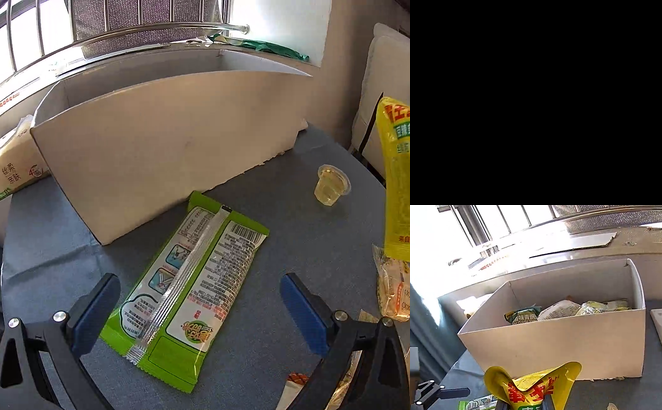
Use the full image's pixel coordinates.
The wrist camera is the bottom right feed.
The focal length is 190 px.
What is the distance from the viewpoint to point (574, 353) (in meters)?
0.247

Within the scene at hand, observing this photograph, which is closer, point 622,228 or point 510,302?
point 510,302

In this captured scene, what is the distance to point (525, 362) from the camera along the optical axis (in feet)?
0.935

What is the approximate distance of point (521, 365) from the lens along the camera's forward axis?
0.291 metres

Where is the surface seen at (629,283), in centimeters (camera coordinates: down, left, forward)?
(-6.0, -19.7, 36.3)

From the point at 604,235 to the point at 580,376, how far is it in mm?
528

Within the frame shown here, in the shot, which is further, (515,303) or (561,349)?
(515,303)

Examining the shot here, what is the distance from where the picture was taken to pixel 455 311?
28.12 inches

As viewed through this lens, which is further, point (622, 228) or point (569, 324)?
point (622, 228)

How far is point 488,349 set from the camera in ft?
0.957

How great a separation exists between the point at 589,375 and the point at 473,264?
0.960 meters

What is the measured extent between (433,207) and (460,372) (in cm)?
88.4

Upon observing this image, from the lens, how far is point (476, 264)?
1.048m

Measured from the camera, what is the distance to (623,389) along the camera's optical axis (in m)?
0.232

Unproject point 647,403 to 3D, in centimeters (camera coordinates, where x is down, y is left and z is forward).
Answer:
(11.9, -15.8, 19.7)

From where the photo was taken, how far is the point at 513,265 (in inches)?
24.05

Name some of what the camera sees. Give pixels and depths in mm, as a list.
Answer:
- white box [556, 343]: 247 mm

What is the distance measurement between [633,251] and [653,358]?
0.258 metres
